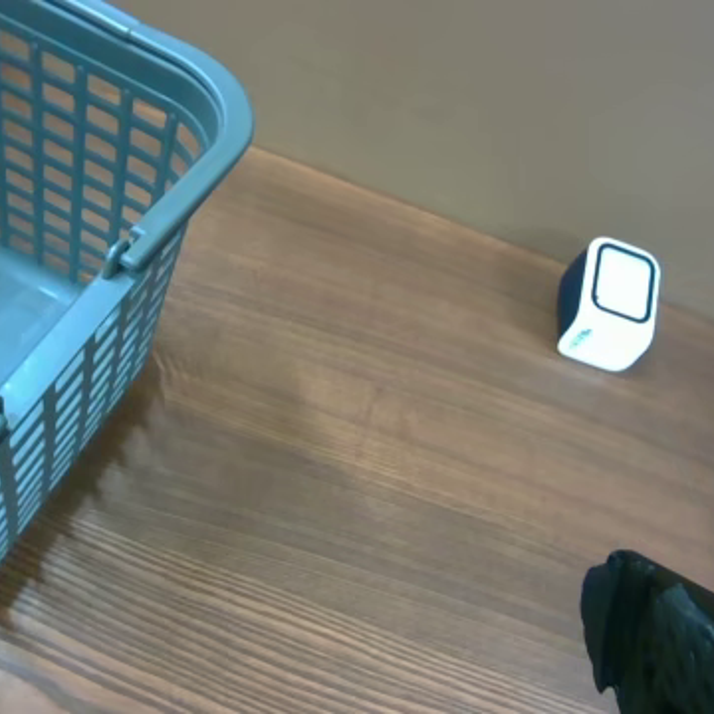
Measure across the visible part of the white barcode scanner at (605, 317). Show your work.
True size ≈ 14.2 cm
Edges: (597, 366), (618, 241)
Size in pixels = sqrt((618 - 597)^2 + (366 - 241)^2) = 127 px
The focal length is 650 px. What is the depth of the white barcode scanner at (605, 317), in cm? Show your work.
Depth = focal length * true size / size in pixels = 650 * 14.2 / 127 = 72.7 cm
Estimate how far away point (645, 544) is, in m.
0.616
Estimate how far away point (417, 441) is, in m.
0.619
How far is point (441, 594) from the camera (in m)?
0.539
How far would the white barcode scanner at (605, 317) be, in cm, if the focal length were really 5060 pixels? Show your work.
Depth = focal length * true size / size in pixels = 5060 * 14.2 / 127 = 565.8 cm
